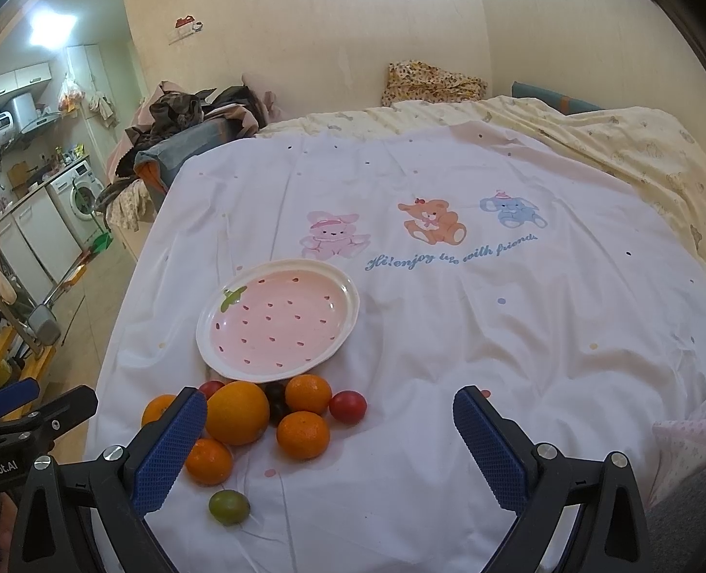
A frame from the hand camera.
In the real scene, the surface at (161, 315) and the pink strawberry-pattern plate at (350, 292) are separated by 26.3 cm, point to point.
Of the surface at (547, 134) and the pink strawberry-pattern plate at (350, 292), nearest the camera position is the pink strawberry-pattern plate at (350, 292).
The camera sees the surface at (536, 121) at a depth of 80.0 cm.
The distance of the surface at (316, 543) from the surface at (386, 177) is about 64.1 cm.
